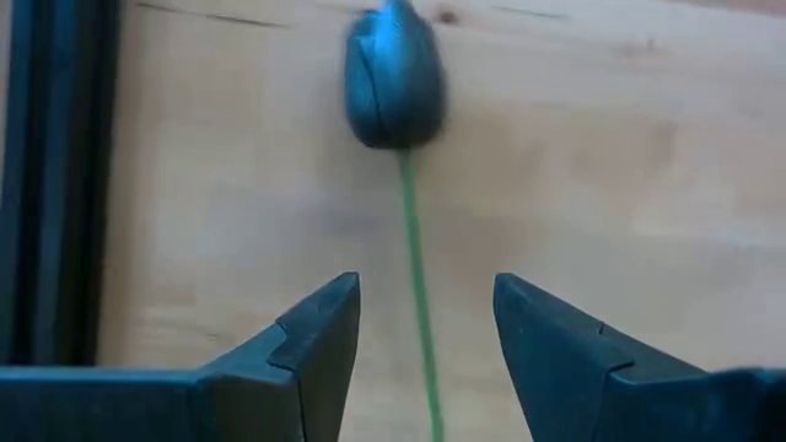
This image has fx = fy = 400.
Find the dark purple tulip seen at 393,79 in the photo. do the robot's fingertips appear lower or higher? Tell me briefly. In the photo, the robot's fingertips appear lower than the dark purple tulip seen at 393,79.
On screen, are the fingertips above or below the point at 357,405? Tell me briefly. The fingertips appear above the point at 357,405 in the picture.
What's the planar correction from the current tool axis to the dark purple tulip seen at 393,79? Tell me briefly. The move is 0.4 inches to the left and 2.2 inches up.
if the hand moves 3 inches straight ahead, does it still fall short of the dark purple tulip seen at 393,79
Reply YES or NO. NO.
